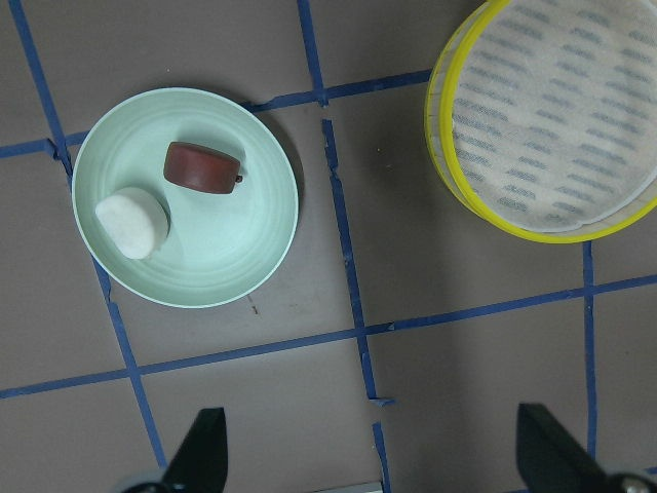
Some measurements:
Input: How far back from the lens is the reddish-brown bun @ (204, 166)? Answer in a sentence.
Output: From where the picture was taken, the reddish-brown bun @ (204, 166) is about 0.401 m away.
Input: How far is the point at (51, 380) from me, looking through this camera? Answer in a sentence.
Output: Judging by eye, the point at (51, 380) is 0.497 m from the camera.
Input: From the camera, how far is the white bun @ (133, 223)? Answer in a sentence.
Output: The white bun @ (133, 223) lies at roughly 0.414 m from the camera.
Input: If you stretched a string from the white bun @ (133, 223) straight to the reddish-brown bun @ (204, 166), how long would it be? Answer in a sentence.
Output: The vector from the white bun @ (133, 223) to the reddish-brown bun @ (204, 166) has a length of 0.081 m.
Input: Depth of the point at (506, 58) from the viewer? Answer in a sentence.
Output: Seen from the camera, the point at (506, 58) lies at a depth of 0.402 m.
Input: How far is the point at (51, 380) from the point at (247, 328)? Answer in a sentence.
Output: The real-world distance between the point at (51, 380) and the point at (247, 328) is approximately 0.215 m.
Input: I want to know how far the point at (499, 75) is from the camera. Answer in a sentence.
Output: The image puts the point at (499, 75) at a depth of 0.406 m.
Input: Looking from the camera, how much further away is the point at (414, 313) than the point at (543, 164)? Answer in a sentence.
Output: The range offset of the point at (414, 313) beyond the point at (543, 164) is 0.065 m.
